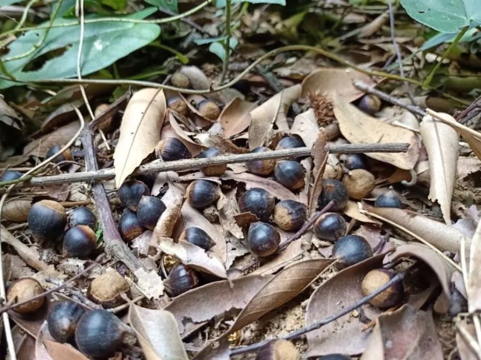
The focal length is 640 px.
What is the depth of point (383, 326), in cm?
19.0
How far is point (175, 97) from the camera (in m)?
0.28
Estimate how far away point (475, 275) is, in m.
0.19
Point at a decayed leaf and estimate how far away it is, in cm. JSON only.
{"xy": [441, 161], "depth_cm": 23.1}
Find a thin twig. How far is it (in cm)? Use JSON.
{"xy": [324, 321], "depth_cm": 19.7}
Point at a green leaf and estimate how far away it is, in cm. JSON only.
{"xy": [66, 47], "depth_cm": 31.3}
